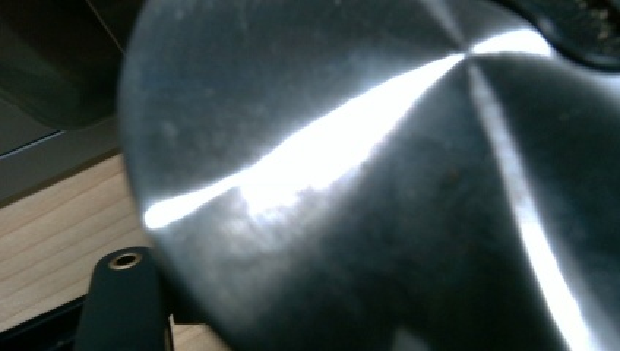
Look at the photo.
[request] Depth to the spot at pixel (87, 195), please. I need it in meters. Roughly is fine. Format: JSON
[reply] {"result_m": 0.15}
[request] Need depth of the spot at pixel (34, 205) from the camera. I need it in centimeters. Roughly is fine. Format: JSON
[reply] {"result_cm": 15}
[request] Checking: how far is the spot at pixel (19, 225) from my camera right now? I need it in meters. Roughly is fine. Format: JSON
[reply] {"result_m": 0.14}
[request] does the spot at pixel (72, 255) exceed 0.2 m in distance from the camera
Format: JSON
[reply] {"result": false}
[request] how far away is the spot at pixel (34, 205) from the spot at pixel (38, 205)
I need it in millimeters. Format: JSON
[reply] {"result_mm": 2}
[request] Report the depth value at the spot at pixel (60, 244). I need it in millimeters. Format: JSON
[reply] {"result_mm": 141}
